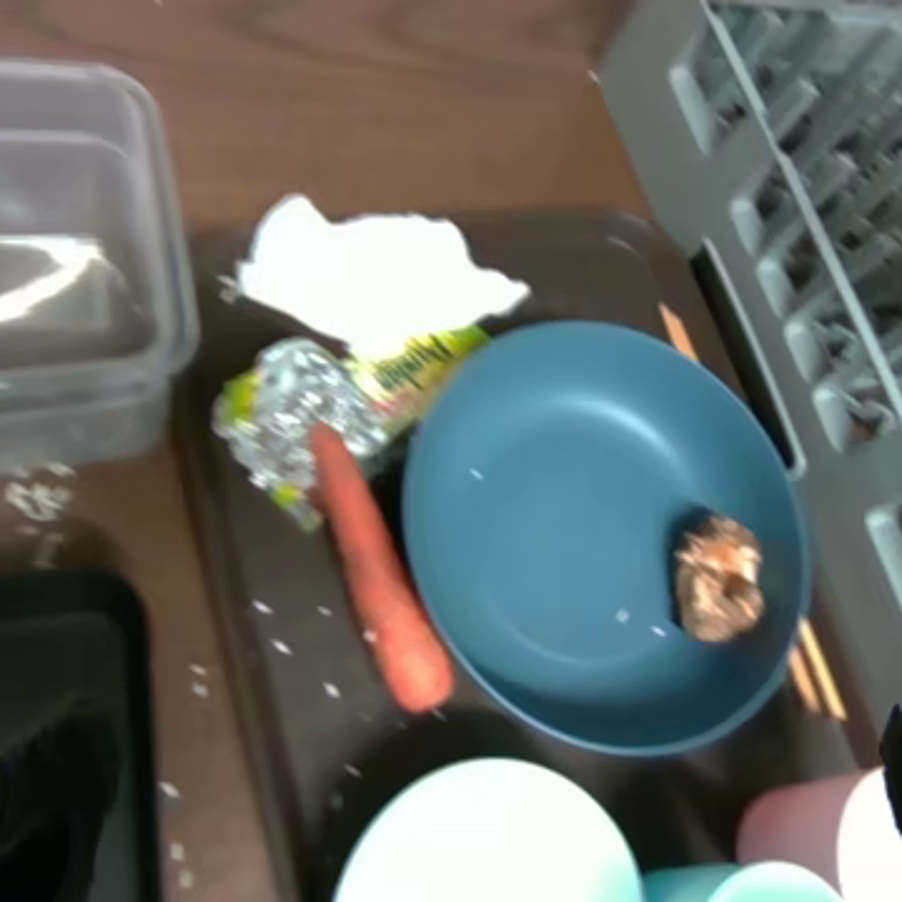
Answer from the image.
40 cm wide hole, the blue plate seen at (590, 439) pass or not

Yes.

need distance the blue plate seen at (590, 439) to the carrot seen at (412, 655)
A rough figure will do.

Approx. 16 cm.

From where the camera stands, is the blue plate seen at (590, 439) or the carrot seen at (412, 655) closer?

The carrot.

